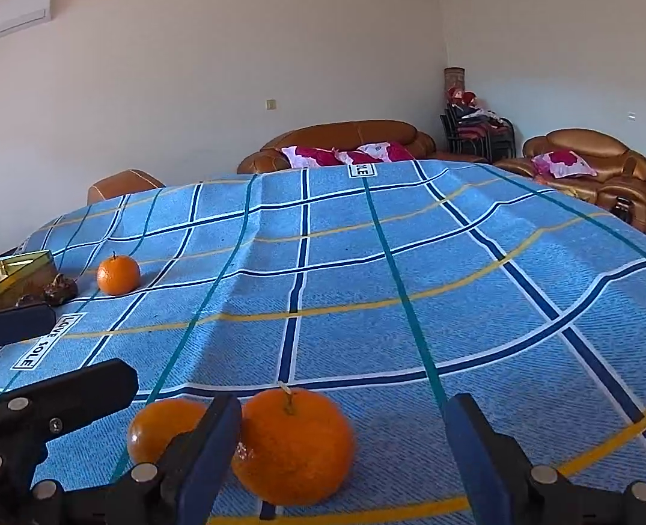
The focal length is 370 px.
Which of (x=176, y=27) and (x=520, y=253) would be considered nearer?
(x=520, y=253)

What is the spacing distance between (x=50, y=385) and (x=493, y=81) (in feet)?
15.20

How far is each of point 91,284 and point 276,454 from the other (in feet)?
1.23

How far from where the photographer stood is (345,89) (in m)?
3.29

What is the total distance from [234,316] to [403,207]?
0.769 feet

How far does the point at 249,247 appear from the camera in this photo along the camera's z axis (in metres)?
0.38

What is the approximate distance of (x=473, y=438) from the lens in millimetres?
82

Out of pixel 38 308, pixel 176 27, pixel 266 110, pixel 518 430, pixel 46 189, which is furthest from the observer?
pixel 266 110

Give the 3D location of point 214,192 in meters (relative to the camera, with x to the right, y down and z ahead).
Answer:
(-0.151, -0.100, 0.496)

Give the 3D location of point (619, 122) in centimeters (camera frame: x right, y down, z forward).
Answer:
(291.9, -151.6, 261.6)

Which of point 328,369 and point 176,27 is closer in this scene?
point 328,369

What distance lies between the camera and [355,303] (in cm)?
25.6

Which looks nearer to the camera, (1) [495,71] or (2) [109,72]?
(2) [109,72]

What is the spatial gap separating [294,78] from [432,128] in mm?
1900

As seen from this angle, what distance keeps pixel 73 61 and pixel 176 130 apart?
1.03 metres

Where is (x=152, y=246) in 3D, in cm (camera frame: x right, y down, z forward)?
(-22.2, -2.4, 44.7)

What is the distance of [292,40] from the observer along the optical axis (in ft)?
9.36

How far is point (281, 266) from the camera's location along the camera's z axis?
0.34 m

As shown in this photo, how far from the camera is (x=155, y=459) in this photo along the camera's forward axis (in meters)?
0.12

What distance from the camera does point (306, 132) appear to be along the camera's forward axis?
2.95m

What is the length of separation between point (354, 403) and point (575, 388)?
0.11 metres

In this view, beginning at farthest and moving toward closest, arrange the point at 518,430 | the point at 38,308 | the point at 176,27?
1. the point at 176,27
2. the point at 38,308
3. the point at 518,430

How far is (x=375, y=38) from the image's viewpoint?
3.33 m
